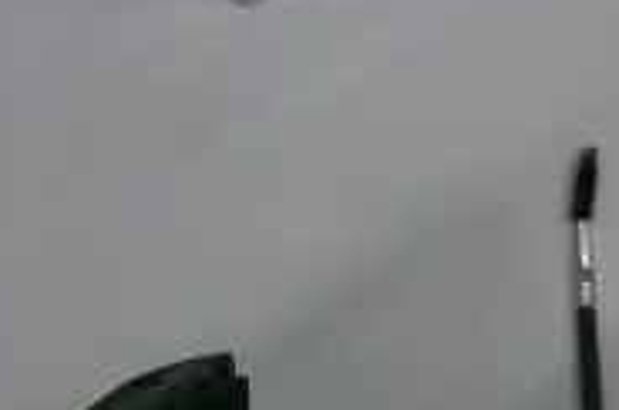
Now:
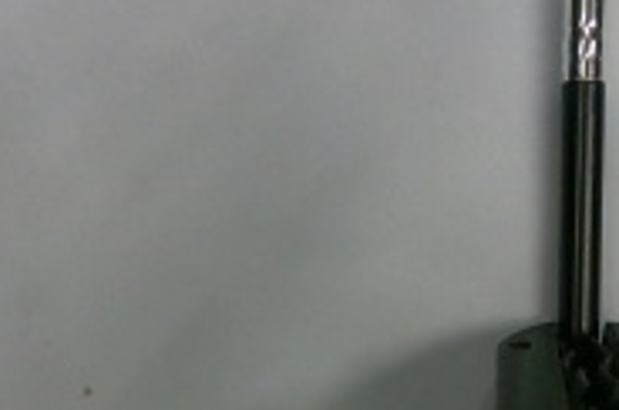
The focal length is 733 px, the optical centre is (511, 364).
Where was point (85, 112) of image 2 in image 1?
[409, 300]
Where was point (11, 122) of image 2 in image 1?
[377, 301]
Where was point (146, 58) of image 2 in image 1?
[438, 282]
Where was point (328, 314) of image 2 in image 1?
[499, 397]
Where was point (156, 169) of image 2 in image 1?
[433, 326]
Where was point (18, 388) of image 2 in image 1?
out of view
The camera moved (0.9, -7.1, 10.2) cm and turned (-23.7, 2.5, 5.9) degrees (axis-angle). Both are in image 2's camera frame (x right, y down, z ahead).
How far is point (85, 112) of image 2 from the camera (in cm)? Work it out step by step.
In image 1: (409, 300)
Lens distortion: small
With the camera's turn undone = (409, 300) rotated by (23.7, -2.5, -5.9) degrees = (336, -23)
Parallax in x = 336 - 85 = 251 px
Pixels from centre = 336 - 511 = -175 px
Depth = (focal length × move right - pixels from centre × move ahead) / parallax = (733 × 0.9 - (-175) × 10.2) / 251 = (659.7 - (-1785)) / 251 = 2444.7 / 251 = 9.7 cm
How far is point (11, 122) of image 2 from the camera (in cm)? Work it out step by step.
In image 1: (377, 301)
Lens distortion: small
With the camera's turn undone = (377, 301) rotated by (23.7, -2.5, -5.9) degrees = (300, -19)
Parallax in x = 300 - 11 = 289 px
Pixels from centre = 300 - 511 = -211 px
Depth = (focal length × move right - pixels from centre × move ahead) / parallax = (733 × 0.9 - (-211) × 10.2) / 289 = (659.7 - (-2152.2)) / 289 = 2811.9 / 289 = 9.7 cm
